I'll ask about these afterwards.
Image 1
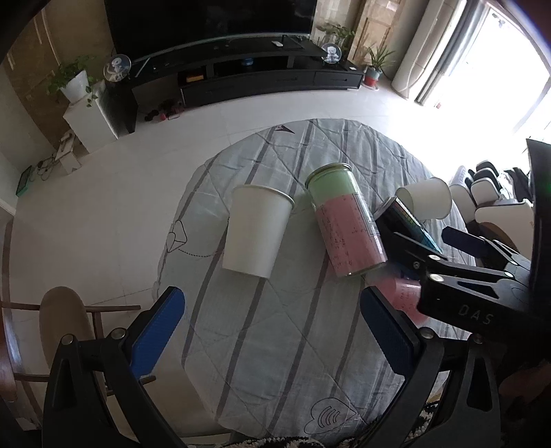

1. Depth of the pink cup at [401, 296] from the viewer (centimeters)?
20.1 cm
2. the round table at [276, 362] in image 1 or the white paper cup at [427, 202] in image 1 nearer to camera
The round table
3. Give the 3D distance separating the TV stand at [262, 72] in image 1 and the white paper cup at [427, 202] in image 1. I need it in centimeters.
146.8 cm
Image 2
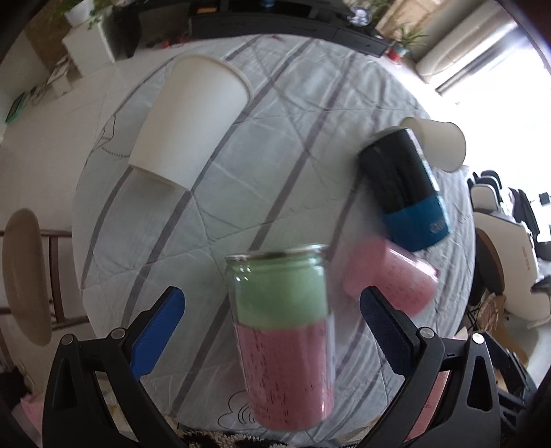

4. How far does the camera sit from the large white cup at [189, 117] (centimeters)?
11.5 cm
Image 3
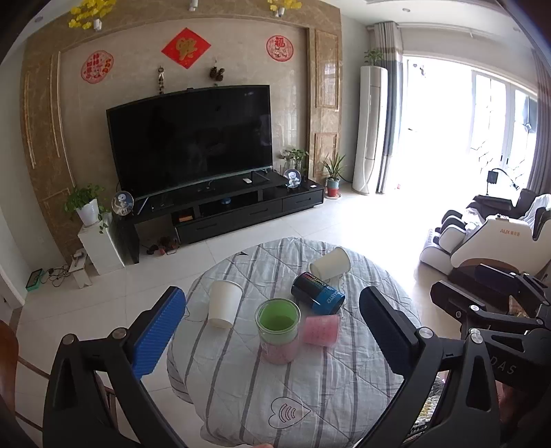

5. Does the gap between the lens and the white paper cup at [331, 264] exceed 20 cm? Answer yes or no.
Yes
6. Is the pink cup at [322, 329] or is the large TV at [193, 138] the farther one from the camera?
The large TV
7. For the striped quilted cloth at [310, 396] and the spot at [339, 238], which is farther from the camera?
The spot at [339, 238]
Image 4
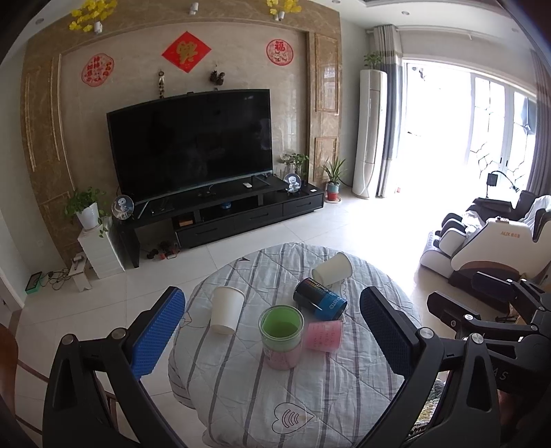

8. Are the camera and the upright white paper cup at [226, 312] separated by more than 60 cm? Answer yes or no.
No
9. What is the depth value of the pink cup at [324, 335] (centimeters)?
34.7 cm
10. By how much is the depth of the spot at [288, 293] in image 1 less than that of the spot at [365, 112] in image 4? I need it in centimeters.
192.6 cm
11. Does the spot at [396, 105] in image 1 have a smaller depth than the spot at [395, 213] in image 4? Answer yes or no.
Yes
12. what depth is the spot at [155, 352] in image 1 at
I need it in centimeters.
7.2 cm
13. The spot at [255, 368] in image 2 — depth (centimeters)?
10.7 cm
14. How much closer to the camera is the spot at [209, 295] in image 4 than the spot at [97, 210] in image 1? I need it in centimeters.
50.4 cm
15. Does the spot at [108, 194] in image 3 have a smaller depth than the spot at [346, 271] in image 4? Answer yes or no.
No
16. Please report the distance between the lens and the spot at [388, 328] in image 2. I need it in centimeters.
7.7 cm
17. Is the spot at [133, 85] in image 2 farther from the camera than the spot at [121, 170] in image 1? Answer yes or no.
No
